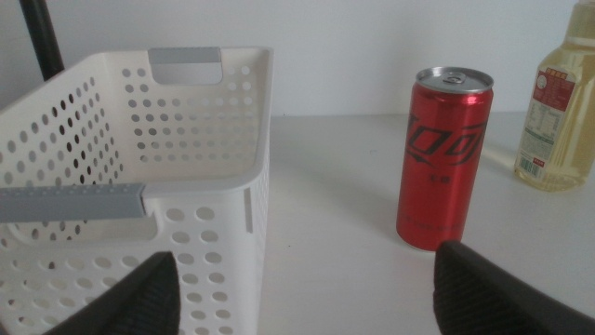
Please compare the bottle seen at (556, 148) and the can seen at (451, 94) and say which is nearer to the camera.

the can

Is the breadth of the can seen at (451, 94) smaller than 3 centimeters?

no

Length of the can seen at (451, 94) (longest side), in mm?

151 millimeters

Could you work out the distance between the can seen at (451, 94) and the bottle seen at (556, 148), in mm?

214 millimeters

